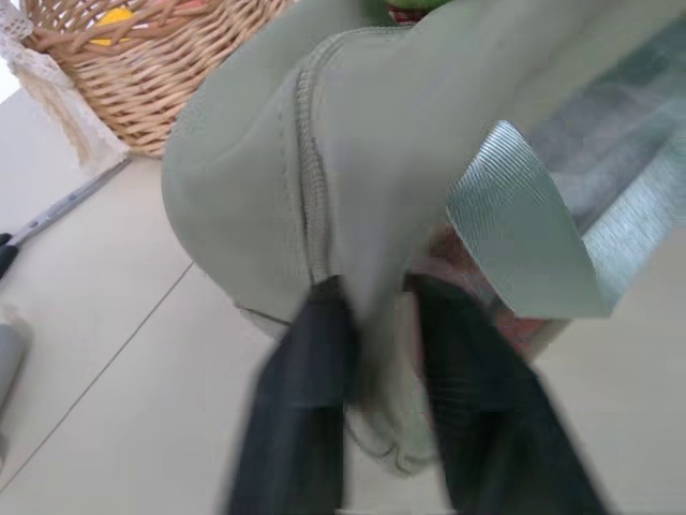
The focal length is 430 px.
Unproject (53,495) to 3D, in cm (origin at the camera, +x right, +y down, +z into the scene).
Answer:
(-14.6, 12.0, 21.2)

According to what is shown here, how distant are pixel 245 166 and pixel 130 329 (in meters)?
0.209

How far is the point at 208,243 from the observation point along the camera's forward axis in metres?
0.119

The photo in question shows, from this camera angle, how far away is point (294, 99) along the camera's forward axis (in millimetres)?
86

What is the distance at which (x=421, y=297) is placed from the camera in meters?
0.084

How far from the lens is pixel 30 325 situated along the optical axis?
11.26 inches

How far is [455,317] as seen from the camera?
0.077 m

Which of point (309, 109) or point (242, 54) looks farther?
point (242, 54)

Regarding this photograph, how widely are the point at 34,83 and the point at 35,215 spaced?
0.109 meters

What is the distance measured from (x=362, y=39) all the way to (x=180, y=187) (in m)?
0.059

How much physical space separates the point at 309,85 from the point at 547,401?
72 millimetres

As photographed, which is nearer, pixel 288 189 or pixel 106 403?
pixel 288 189

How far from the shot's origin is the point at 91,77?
276mm

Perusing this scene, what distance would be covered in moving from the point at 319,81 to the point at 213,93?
4.1 cm

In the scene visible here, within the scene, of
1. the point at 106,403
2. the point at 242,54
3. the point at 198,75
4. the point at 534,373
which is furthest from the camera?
the point at 198,75

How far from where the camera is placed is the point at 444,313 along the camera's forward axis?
7.9cm

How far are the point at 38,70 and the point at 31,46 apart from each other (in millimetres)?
18

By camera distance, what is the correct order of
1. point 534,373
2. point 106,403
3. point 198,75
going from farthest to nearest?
point 198,75 → point 106,403 → point 534,373

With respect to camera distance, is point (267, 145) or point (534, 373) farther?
point (267, 145)

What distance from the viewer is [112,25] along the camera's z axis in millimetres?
250

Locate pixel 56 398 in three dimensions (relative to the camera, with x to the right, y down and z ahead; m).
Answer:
(-0.170, 0.083, 0.249)

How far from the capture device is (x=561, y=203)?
0.094 metres

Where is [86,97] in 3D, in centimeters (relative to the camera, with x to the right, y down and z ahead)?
(-17.7, -11.2, 29.0)
